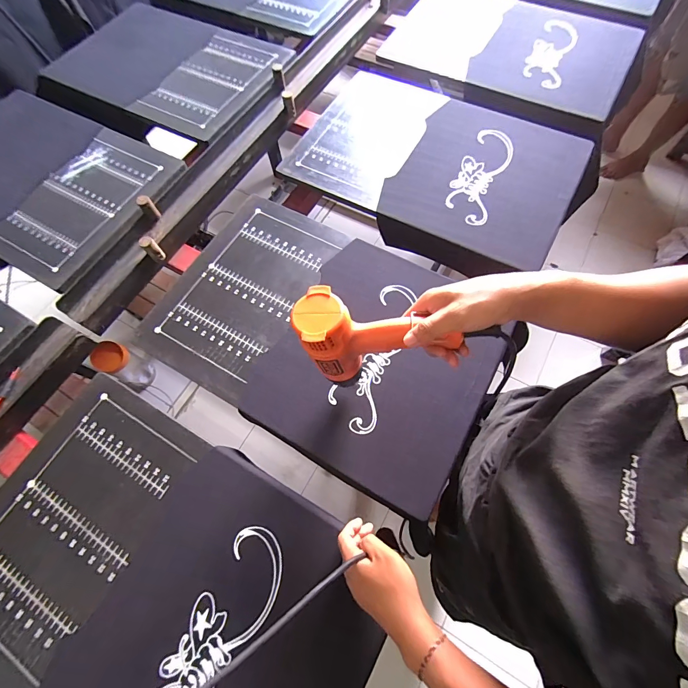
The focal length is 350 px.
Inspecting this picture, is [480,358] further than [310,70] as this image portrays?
No

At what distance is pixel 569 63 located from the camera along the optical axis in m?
0.903

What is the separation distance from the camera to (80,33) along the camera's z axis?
4.913 feet

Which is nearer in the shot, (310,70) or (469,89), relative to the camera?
(469,89)

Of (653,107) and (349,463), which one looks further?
(653,107)

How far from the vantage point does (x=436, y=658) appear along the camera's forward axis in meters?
0.341

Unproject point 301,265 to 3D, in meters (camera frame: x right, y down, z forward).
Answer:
(-0.085, -0.156, 0.698)

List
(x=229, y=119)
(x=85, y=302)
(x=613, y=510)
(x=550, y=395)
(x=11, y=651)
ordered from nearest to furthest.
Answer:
1. (x=613, y=510)
2. (x=550, y=395)
3. (x=11, y=651)
4. (x=85, y=302)
5. (x=229, y=119)

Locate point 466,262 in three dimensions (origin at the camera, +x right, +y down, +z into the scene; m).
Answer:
(0.257, -0.172, 0.736)

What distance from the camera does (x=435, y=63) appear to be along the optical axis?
143.0 centimetres

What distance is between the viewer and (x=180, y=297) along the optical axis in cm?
67.9

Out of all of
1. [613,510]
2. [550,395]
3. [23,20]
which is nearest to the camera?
[613,510]

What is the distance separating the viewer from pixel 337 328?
14.63 inches

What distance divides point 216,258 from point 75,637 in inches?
24.75

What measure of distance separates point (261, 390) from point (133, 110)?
2.856 feet

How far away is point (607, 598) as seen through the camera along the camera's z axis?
9.48 inches

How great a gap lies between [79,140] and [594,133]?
4.155 feet

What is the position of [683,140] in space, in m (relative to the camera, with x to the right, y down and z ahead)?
(1.881, -1.128, 1.941)

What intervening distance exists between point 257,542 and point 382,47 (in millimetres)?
1498

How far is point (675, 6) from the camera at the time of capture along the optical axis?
132.4 cm

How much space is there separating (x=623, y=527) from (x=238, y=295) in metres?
0.627

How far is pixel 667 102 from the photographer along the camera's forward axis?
1.714 metres

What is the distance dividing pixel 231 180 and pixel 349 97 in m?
0.503
